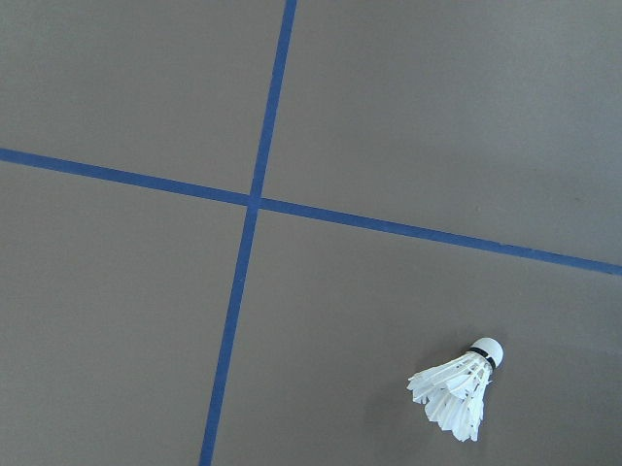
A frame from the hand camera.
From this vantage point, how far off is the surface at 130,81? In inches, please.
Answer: Looks like 15.4 in.
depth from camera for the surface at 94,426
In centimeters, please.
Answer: The camera is 37.0 cm from the surface at 94,426.
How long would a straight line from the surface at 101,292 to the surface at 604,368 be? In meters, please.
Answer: roughly 0.470 m
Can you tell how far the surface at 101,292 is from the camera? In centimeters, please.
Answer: 37.7 cm, roughly.
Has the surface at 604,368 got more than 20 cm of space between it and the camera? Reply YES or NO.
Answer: YES
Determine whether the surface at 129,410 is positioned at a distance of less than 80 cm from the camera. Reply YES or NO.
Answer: YES
